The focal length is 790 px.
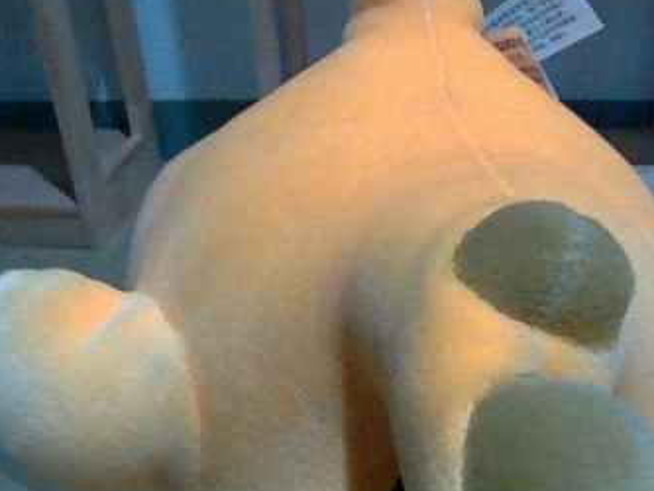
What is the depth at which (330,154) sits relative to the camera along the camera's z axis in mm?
139

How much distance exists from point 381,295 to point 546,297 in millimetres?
27

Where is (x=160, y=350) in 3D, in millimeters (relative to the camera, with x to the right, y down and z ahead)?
(-27, 17, 131)

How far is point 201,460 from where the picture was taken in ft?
0.408

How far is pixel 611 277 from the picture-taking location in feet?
0.229

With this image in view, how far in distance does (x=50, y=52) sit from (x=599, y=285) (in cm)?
120.1

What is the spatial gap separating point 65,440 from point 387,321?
0.071 m

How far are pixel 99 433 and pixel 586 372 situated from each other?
0.085 m

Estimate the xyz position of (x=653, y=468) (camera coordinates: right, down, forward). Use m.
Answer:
(0.026, 0.018, 0.060)

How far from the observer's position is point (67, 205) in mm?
1246

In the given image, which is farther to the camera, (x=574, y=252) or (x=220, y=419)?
(x=220, y=419)

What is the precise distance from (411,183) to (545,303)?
56mm

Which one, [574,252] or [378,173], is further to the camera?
[378,173]

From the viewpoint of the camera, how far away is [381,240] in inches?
4.32

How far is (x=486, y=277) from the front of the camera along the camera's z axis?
7.2 cm

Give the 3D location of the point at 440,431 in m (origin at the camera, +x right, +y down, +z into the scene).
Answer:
(0.010, 0.016, 0.068)

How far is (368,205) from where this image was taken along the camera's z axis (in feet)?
0.399

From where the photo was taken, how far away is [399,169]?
12.9 centimetres

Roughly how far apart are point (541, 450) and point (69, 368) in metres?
0.093

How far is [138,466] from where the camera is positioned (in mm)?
128
